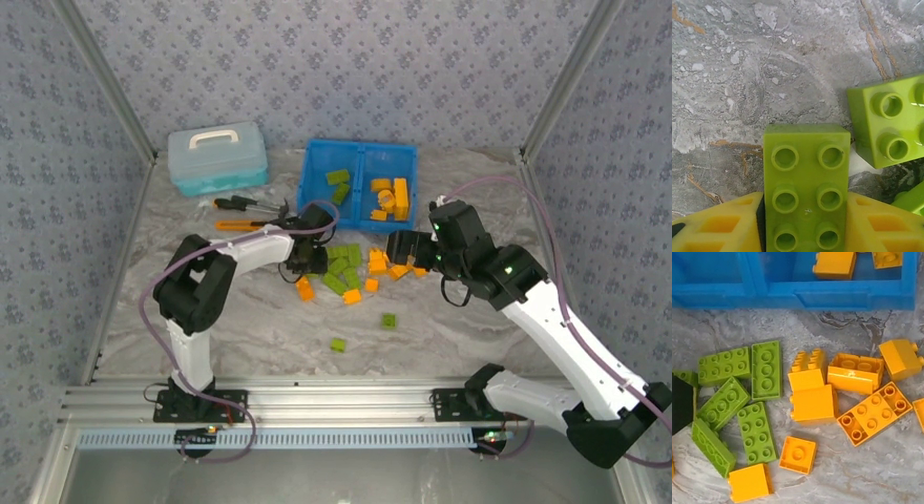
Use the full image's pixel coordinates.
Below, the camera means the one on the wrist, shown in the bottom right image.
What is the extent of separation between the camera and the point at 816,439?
1.172ft

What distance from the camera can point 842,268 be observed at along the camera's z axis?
38.2cm

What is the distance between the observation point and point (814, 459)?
0.34m

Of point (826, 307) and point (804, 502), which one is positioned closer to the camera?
point (804, 502)

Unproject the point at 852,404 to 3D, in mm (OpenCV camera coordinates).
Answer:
(54, 26, 357)

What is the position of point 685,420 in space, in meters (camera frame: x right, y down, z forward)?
(-0.115, 0.043, 0.352)

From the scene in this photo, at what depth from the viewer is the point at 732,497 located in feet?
1.15

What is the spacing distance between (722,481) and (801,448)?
9.8 centimetres

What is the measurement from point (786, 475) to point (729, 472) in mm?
59

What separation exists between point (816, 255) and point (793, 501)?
0.872 feet

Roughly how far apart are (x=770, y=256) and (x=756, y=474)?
8.62 inches

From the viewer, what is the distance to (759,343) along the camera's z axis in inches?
15.42

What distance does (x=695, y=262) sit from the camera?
18.33 inches

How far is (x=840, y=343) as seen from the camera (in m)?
0.38

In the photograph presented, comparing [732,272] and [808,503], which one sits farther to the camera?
[732,272]

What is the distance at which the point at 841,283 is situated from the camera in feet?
1.10

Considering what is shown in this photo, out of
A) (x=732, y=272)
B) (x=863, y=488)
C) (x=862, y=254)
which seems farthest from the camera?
(x=732, y=272)
